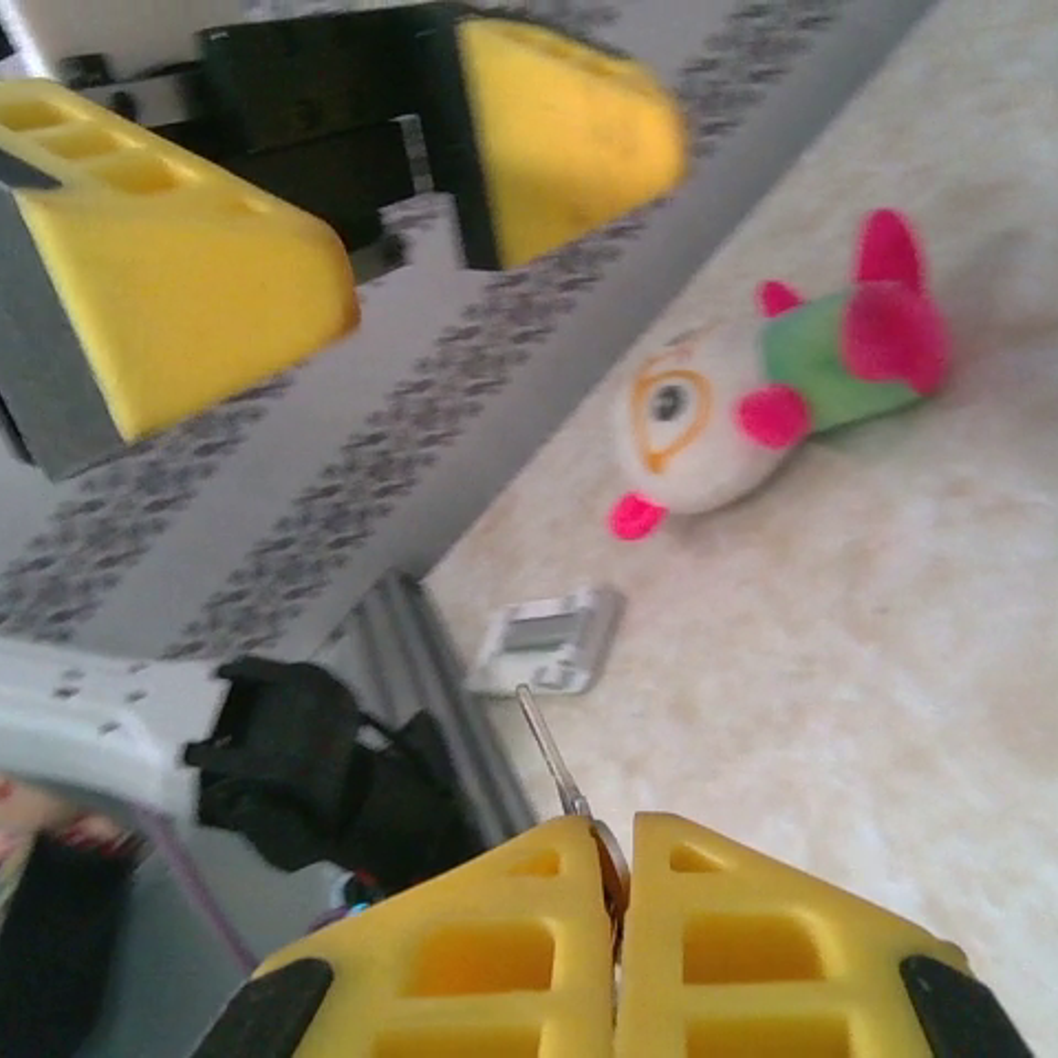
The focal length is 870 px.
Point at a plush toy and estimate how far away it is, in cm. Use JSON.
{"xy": [776, 397], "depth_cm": 43.2}
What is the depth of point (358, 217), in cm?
21.7
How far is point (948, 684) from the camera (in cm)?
34.3
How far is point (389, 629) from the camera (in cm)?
70.2
